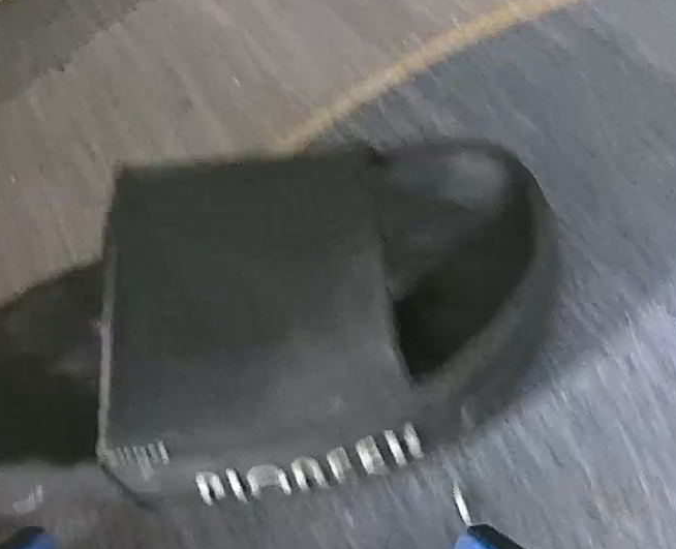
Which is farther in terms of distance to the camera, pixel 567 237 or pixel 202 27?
pixel 202 27

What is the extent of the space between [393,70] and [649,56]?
4.90 inches

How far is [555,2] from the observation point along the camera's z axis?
36.7 centimetres

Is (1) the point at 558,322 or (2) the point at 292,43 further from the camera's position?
(2) the point at 292,43

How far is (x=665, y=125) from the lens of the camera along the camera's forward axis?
1.000ft

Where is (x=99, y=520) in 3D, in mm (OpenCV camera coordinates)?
(-94, 97, 283)

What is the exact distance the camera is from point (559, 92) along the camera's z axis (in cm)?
33.1

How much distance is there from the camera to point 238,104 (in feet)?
1.284

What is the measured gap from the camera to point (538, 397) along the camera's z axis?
26.0 centimetres

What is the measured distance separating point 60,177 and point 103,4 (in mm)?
163

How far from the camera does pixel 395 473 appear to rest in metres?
0.261

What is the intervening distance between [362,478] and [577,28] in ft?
0.775

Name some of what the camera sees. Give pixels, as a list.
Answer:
- black slide sandal [244,314]

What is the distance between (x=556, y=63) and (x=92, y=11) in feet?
1.067

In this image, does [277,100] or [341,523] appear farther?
[277,100]

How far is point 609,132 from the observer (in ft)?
1.021

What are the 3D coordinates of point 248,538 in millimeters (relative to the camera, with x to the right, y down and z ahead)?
(-31, 94, 263)

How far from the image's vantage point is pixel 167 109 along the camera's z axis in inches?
16.07
